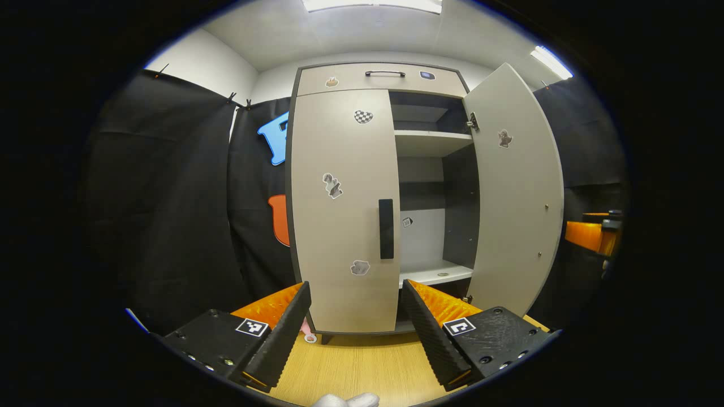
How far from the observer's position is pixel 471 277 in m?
0.422

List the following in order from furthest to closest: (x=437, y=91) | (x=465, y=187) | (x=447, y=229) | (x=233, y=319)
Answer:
1. (x=447, y=229)
2. (x=465, y=187)
3. (x=437, y=91)
4. (x=233, y=319)

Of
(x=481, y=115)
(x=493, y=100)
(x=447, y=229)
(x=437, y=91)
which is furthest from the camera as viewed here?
(x=447, y=229)

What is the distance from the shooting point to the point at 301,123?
39.0cm

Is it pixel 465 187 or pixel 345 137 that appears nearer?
pixel 345 137

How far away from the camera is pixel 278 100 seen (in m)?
0.832

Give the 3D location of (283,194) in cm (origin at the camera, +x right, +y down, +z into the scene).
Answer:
(-38.0, -6.7, 84.3)

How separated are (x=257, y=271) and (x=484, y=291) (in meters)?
1.039

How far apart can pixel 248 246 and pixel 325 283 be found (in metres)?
0.654

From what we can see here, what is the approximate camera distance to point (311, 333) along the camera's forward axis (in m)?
0.537

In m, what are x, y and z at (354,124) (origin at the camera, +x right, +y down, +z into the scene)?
(-0.014, -0.222, 0.392)

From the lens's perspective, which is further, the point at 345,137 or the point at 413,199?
the point at 413,199

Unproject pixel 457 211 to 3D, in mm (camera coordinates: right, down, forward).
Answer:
(337, 20, 564)

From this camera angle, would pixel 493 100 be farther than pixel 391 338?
No

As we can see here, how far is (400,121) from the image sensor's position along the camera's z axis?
0.640m

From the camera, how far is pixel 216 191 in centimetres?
69.5

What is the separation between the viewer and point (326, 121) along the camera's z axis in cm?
39.1

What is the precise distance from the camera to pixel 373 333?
44.7cm

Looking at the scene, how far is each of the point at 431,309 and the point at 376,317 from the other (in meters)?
0.450

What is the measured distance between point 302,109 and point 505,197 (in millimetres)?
540

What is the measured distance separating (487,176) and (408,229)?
1.311 ft

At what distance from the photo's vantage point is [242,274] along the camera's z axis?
0.808m

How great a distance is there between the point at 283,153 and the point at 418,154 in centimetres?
65.3
